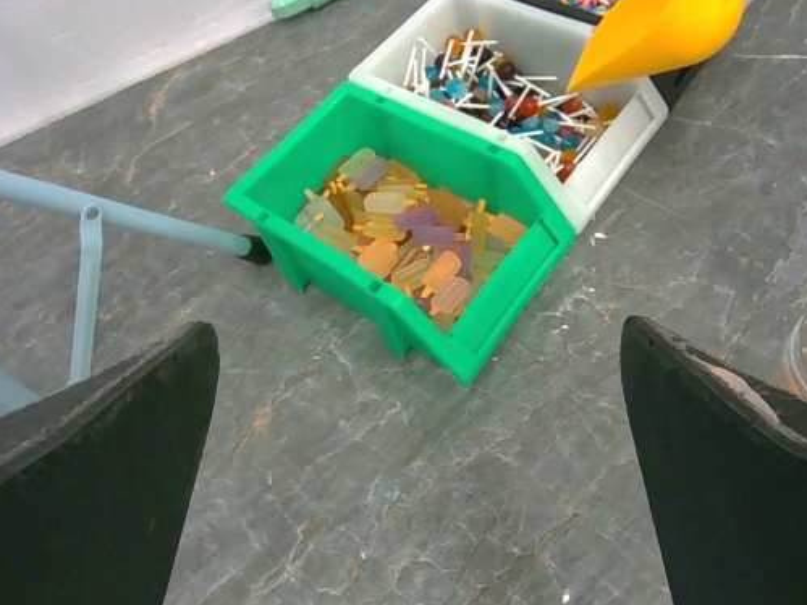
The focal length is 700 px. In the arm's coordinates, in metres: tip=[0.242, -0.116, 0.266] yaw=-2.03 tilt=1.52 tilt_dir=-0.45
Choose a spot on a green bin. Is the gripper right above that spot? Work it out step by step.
Green bin: at (359, 120)
Where the gripper would land: (507, 582)
Error right in the picture ≈ -0.074 m
Error up in the picture ≈ 0.281 m
Picture right, in the arm's axes = (cos(yaw), sin(yaw)) = (cos(-2.03), sin(-2.03)) = (-0.443, -0.896)
Picture up, in the arm's axes = (-sin(yaw), cos(yaw)) = (0.896, -0.443)
Move = error right · picture right + error up · picture up = -0.074 · (-0.443, -0.896) + 0.281 · (0.896, -0.443) = (0.285, -0.058) m
New position = tip + move = (0.242, -0.116) + (0.285, -0.058) = (0.527, -0.174) m
Distance to move = √(0.285² + (-0.058)²) = 0.291 m
Lined up (within 0.02 m)? 0.291 ≥ 0.02, so no
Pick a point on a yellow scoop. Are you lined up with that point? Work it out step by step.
Yellow scoop: at (673, 20)
Where the gripper would land: (507, 582)
Error right in the picture ≈ 0.106 m
Error up in the picture ≈ 0.202 m
Picture right, in the arm's axes = (cos(yaw), sin(yaw)) = (cos(-2.03), sin(-2.03)) = (-0.443, -0.896)
Picture up, in the arm's axes = (-sin(yaw), cos(yaw)) = (0.896, -0.443)
Move = error right · picture right + error up · picture up = 0.106 · (-0.443, -0.896) + 0.202 · (0.896, -0.443) = (0.134, -0.184) m
New position = tip + move = (0.242, -0.116) + (0.134, -0.184) = (0.376, -0.300) m
Distance to move = √(0.134² + (-0.184)²) = 0.228 m
Lined up (within 0.02 m)? 0.228 ≥ 0.02, so no
